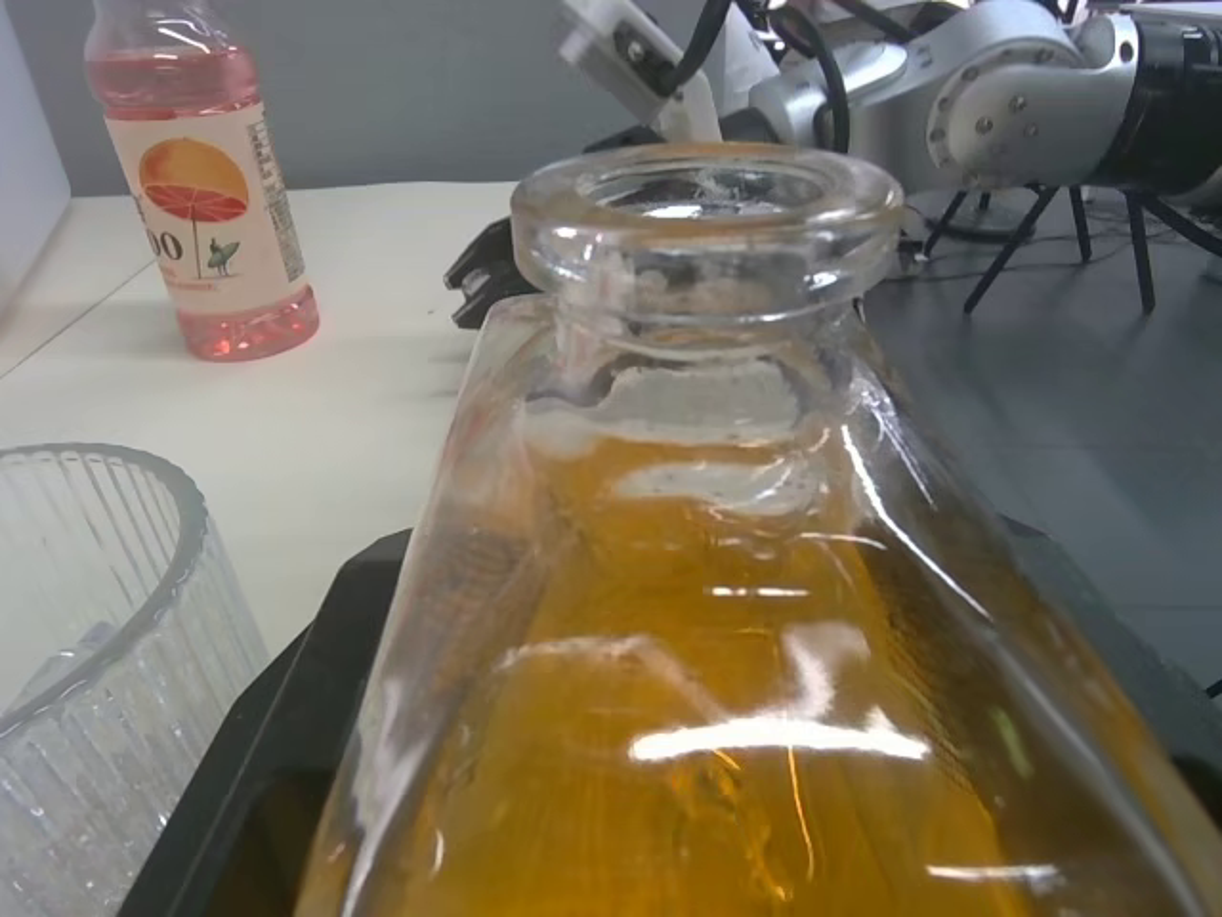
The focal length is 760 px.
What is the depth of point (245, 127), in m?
0.303
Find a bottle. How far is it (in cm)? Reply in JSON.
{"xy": [176, 85], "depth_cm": 28.9}
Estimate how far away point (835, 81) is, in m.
0.266
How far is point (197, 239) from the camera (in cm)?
31.6
